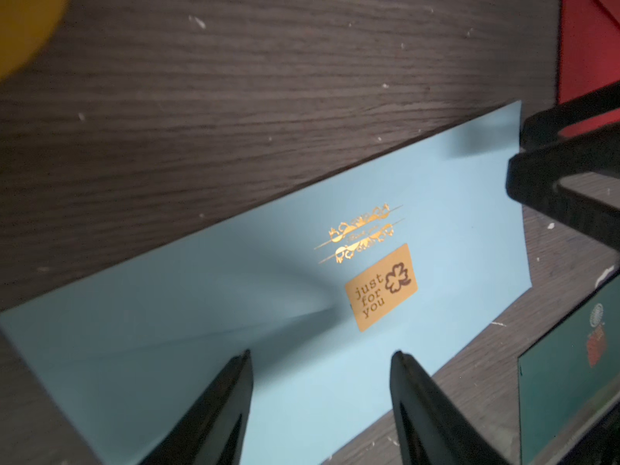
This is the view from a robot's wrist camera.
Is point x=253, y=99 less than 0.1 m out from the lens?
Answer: yes
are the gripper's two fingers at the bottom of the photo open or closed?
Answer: open, spread apart
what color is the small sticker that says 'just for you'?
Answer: it's a tan, orangey-brown color.
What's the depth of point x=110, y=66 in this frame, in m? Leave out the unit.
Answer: 0.066
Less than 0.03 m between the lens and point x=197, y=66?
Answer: no
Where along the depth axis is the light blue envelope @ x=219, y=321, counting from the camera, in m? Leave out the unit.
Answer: 0.090
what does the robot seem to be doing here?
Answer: it looks like it's reaching in to handle or pick up some stationery on the table.
